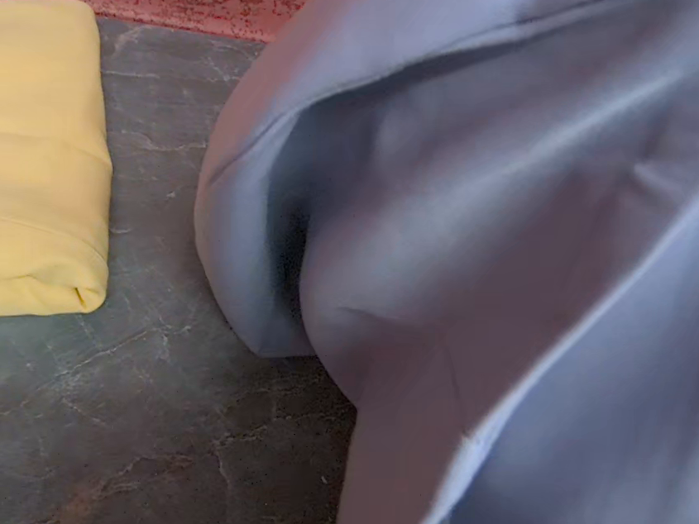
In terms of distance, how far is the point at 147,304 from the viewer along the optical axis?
280mm

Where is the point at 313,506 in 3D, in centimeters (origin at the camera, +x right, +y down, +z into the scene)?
(-1.8, 10.4, 25.0)

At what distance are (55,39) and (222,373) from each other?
0.736ft

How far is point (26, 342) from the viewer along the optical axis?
0.243 metres

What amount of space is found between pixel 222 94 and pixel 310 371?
21.8cm

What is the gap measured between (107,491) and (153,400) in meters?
0.043

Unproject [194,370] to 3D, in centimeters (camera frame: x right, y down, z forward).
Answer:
(-7.8, 5.0, 26.7)

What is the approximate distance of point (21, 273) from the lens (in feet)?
0.753

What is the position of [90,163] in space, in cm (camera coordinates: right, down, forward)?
(-14.3, -5.0, 29.3)

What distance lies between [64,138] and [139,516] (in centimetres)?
19.3

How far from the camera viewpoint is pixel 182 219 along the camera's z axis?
0.324 m

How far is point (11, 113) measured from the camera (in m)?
0.293

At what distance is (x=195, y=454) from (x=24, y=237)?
0.119 metres

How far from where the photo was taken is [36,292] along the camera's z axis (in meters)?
0.239

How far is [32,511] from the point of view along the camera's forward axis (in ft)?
0.668

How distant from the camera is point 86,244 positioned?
9.84 inches

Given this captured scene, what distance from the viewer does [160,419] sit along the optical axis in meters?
0.246
